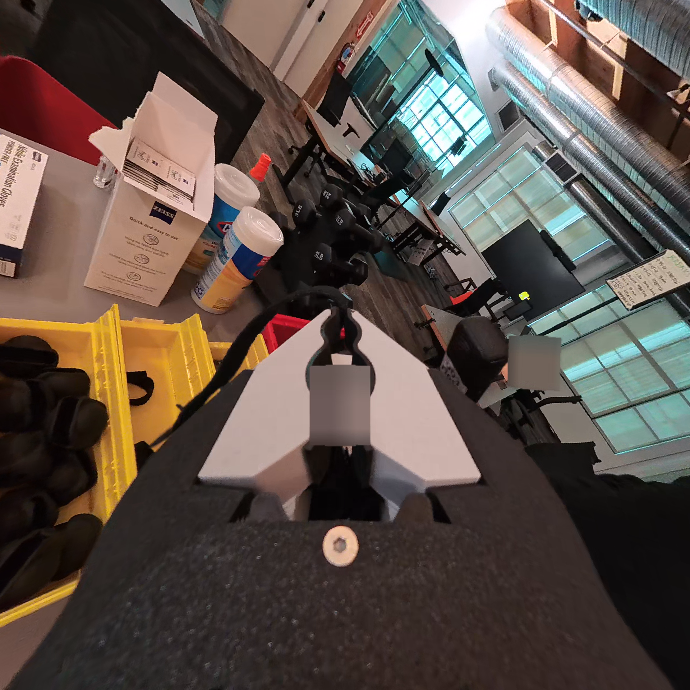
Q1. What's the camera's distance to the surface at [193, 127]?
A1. 19.9 inches

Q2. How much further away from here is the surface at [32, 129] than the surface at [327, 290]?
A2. 23.0 inches

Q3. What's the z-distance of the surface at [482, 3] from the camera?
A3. 174.4 inches

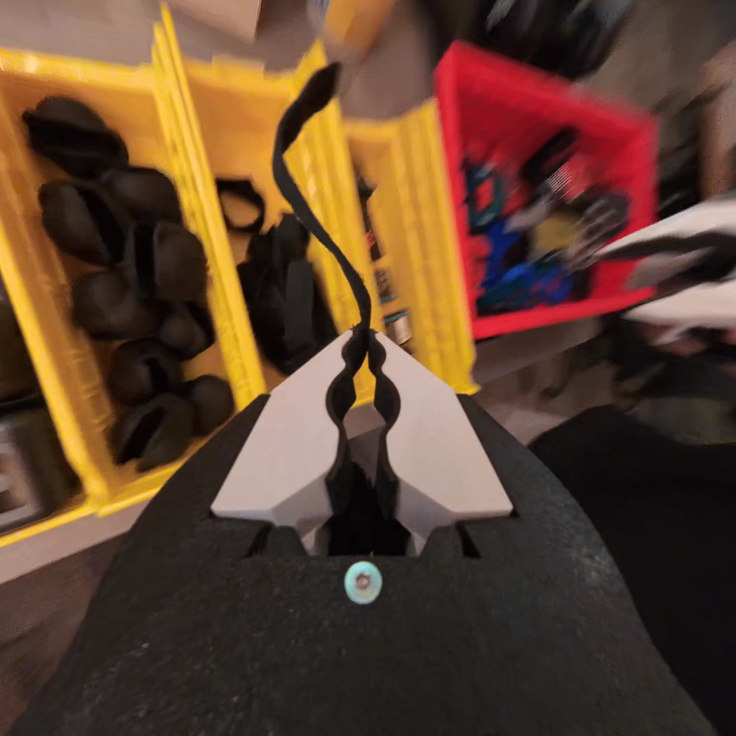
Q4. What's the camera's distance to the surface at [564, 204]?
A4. 17.6 inches

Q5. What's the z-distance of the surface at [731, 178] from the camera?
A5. 45.3 inches

